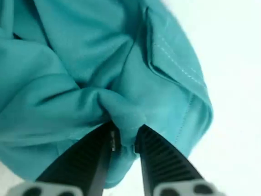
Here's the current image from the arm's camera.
Input: Tell me the distance from the viewpoint to the stitched hem at column 176, row 66. Tell me briefly.
Output: Looks like 144 mm.
Input: Estimate the camera's range to the point at column 240, row 60. Tell me briefly.
Output: Depth: 159 mm.
Input: Between the stitched hem at column 176, row 66 and the point at column 106, row 7, what's the distance? Answer in a sentence.
Output: They're about 61 mm apart.
